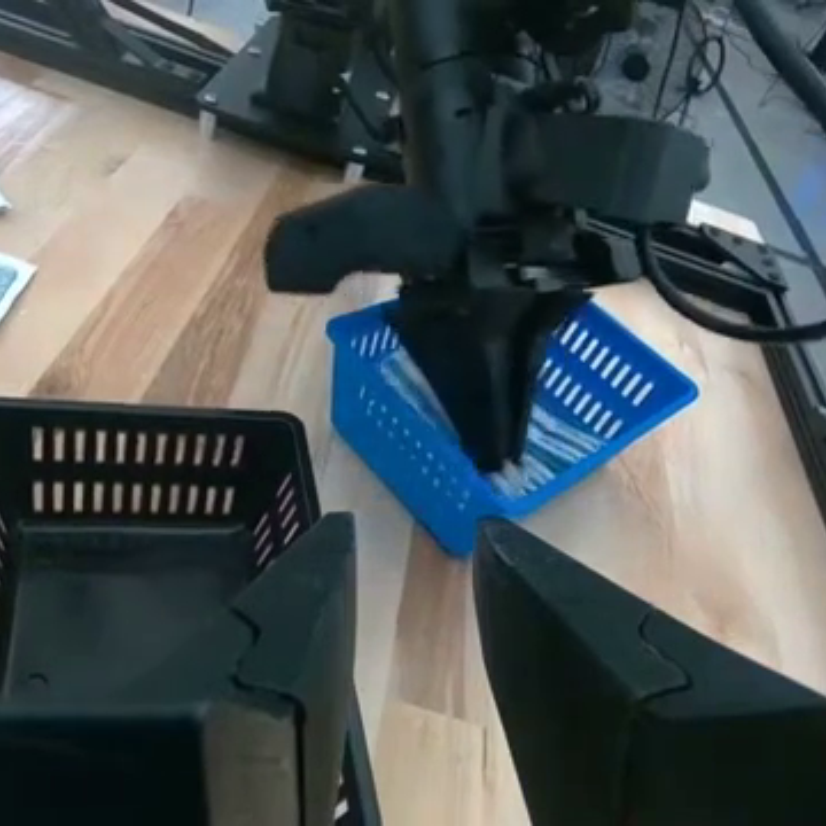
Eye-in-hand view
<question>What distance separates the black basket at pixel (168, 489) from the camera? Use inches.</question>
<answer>Approximately 11.0 inches.</answer>
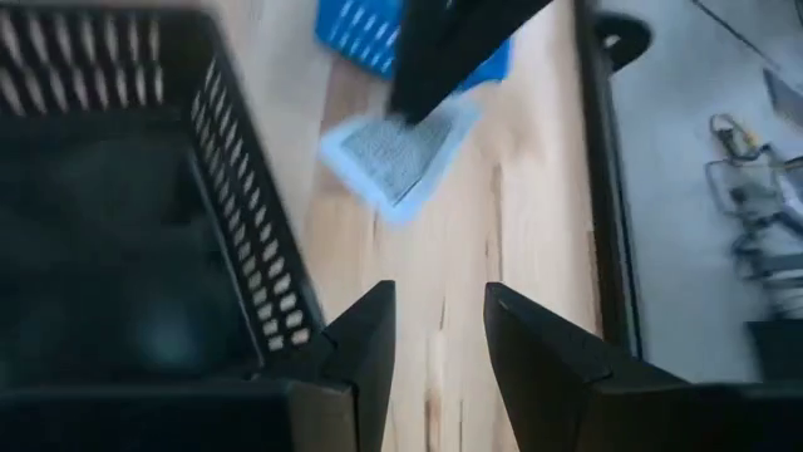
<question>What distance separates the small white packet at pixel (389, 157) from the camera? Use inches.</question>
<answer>Approximately 4.0 inches.</answer>
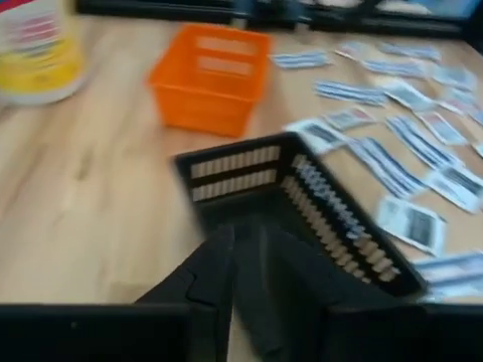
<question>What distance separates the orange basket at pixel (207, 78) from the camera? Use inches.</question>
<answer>Approximately 16.9 inches.</answer>
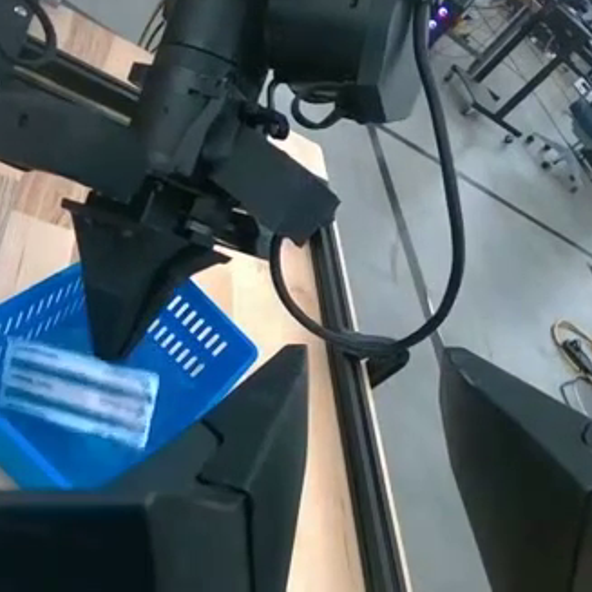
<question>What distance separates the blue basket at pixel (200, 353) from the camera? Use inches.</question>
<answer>Approximately 15.5 inches.</answer>
